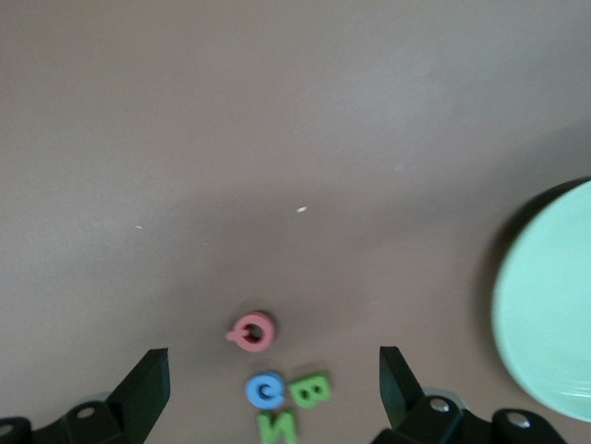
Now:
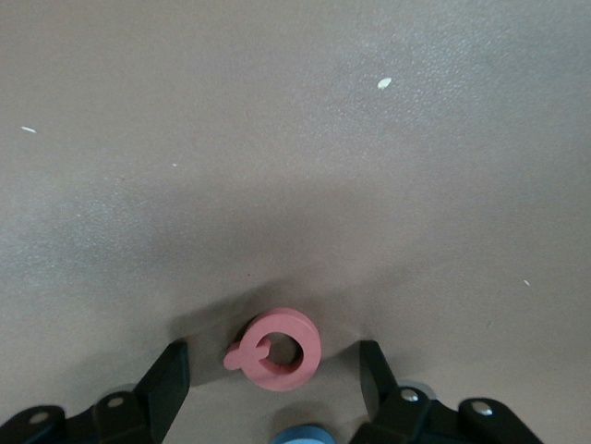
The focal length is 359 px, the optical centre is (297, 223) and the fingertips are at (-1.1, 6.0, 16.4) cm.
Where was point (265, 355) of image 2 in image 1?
[246, 334]
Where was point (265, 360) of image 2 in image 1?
[246, 336]
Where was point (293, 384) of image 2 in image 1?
[260, 348]
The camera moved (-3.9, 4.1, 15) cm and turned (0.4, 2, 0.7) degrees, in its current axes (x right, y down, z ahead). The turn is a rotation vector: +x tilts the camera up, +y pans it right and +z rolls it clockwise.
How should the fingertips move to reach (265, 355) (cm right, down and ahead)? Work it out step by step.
Match in image 1: (246, 334)
Lens distortion: small
With the camera's turn undone = (246, 334) rotated by (-0.4, -2, -0.7) degrees = (234, 338)
Shift in x = 234 − 265 = -31 px
Pixels from centre = 234 − 297 = -63 px
Depth = (focal length × move right − pixels from centre × move ahead) ÷ shift = (359 × (-3.9) − (-63) × 15) ÷ (-31) = (-1400.1 − (-945)) ÷ (-31) = -455.1 ÷ (-31) = 14.7 cm
Right of the camera = (x − centre x) × depth ÷ focal length = (265 − 297) × 14.7 ÷ 359 = -1.3 cm
Down from the camera = (y − centre y) × depth ÷ focal length = (355 − 223) × 14.7 ÷ 359 = 5.4 cm
From the fingertips = (right, down, depth) − fingertips = (-1.3, 5.4, 14.7) − (-1.1, 6.0, 16.4) = (-0.2, -0.6, -1.7) cm
Is that point where the fingertips would close? yes
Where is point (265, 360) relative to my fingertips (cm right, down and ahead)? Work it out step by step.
Match in image 1: (246, 336)
Lens distortion: small
With the camera's turn undone = (246, 336) rotated by (-0.4, -2, -0.7) degrees = (234, 340)
Shift in x = 234 − 265 = -31 px
Pixels from centre = 234 − 297 = -63 px
Depth = (focal length × move right − pixels from centre × move ahead) ÷ shift = (359 × (-3.9) − (-63) × 15) ÷ (-31) = (-1400.1 − (-945)) ÷ (-31) = -455.1 ÷ (-31) = 14.7 cm
Right of the camera = (x − centre x) × depth ÷ focal length = (265 − 297) × 14.7 ÷ 359 = -1.3 cm
Down from the camera = (y − centre y) × depth ÷ focal length = (360 − 223) × 14.7 ÷ 359 = 5.6 cm
From the fingertips = (right, down, depth) − fingertips = (-1.3, 5.6, 14.7) − (-1.1, 6.0, 16.4) = (-0.2, -0.4, -1.7) cm
Is that point where the fingertips would close? yes
